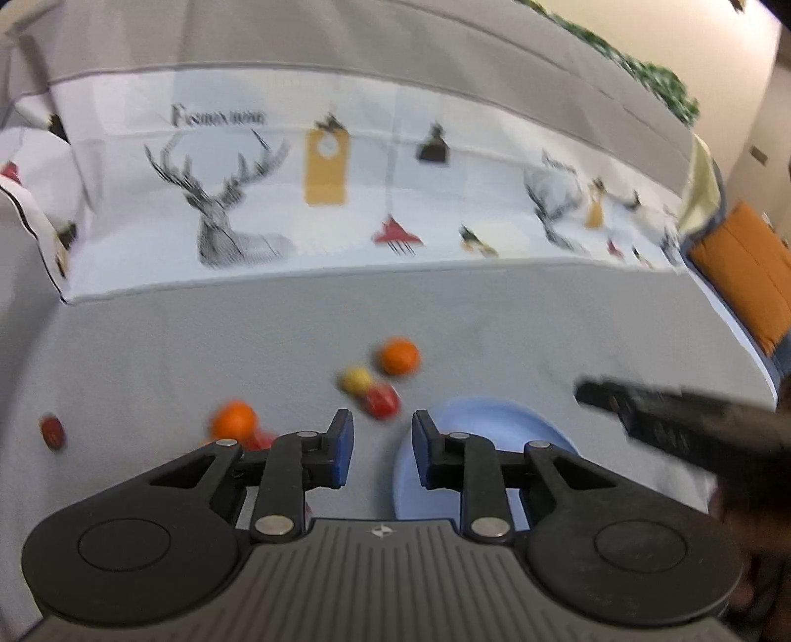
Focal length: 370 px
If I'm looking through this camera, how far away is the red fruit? Approximately 0.319 m
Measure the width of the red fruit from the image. Approximately 0.034 m
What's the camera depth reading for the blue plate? Approximately 0.335 m
